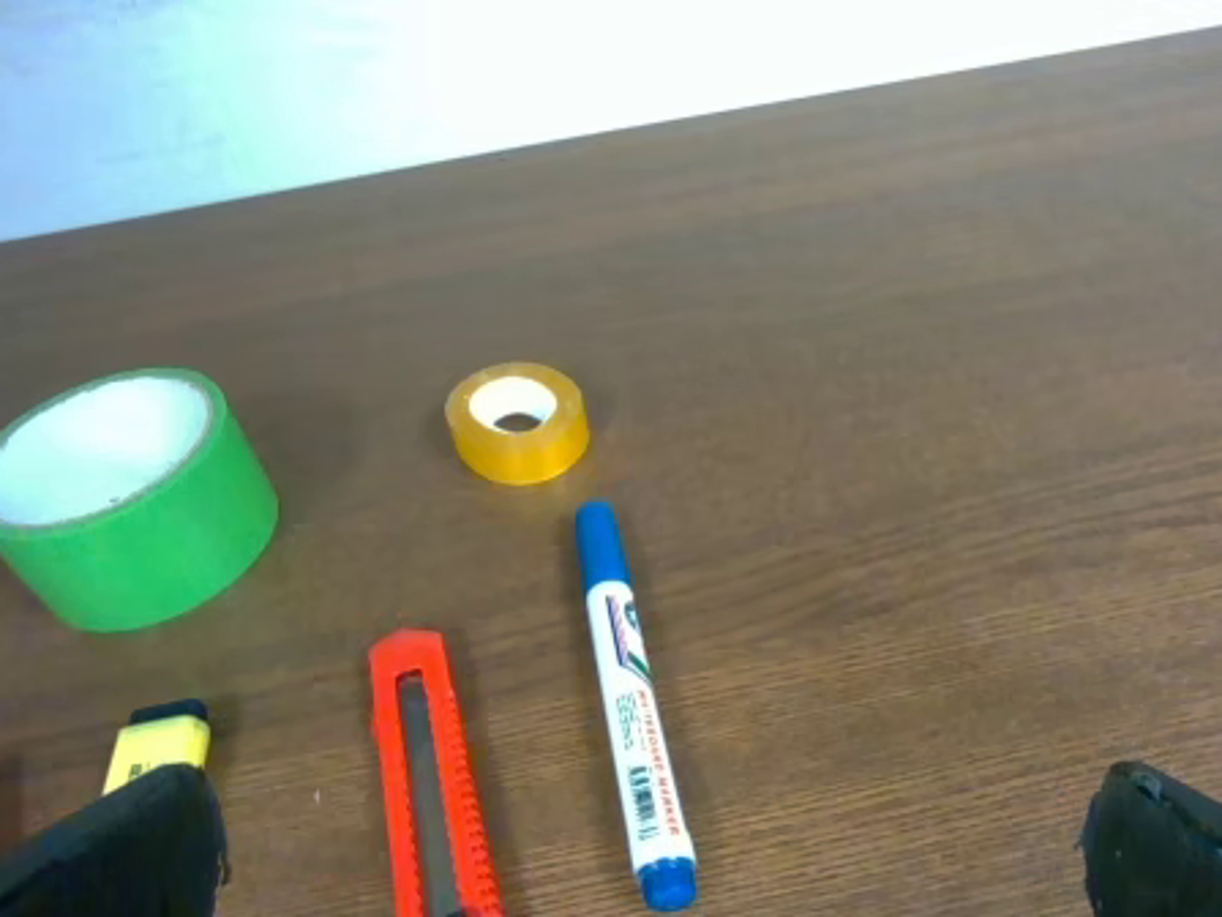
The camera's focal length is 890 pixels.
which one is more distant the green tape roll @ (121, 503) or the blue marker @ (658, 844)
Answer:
Probably the green tape roll.
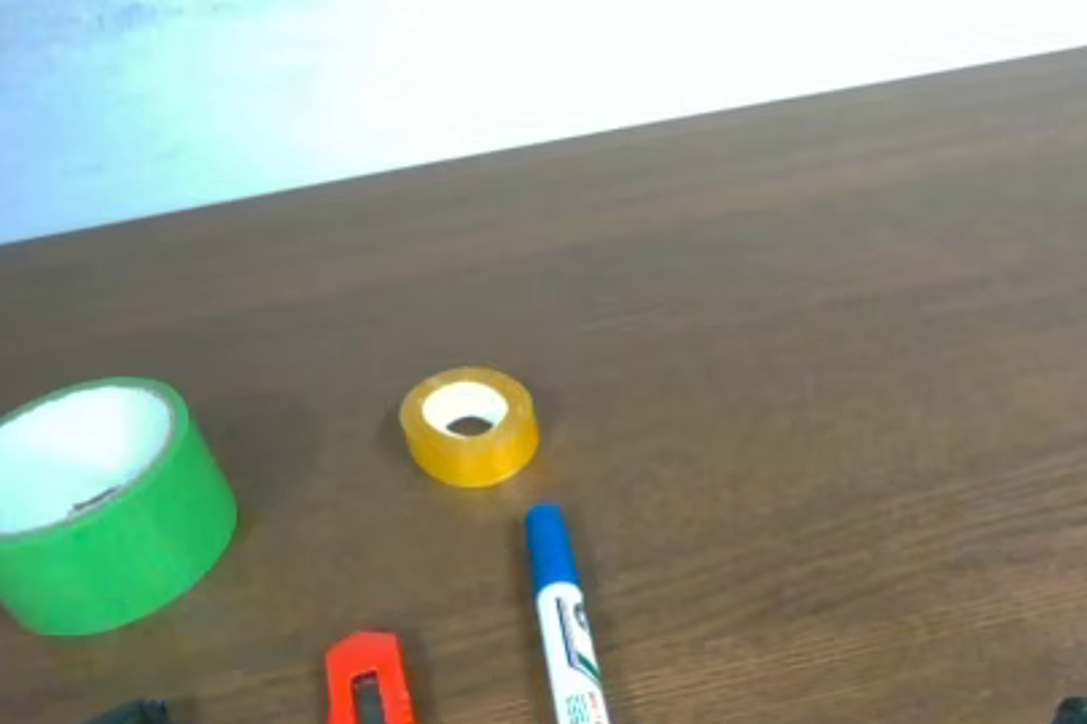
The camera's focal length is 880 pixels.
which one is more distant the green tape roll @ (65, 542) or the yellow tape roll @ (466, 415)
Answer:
Probably the yellow tape roll.
